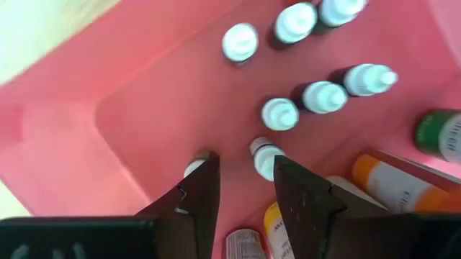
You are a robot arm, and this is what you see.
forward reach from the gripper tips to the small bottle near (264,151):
1 in.
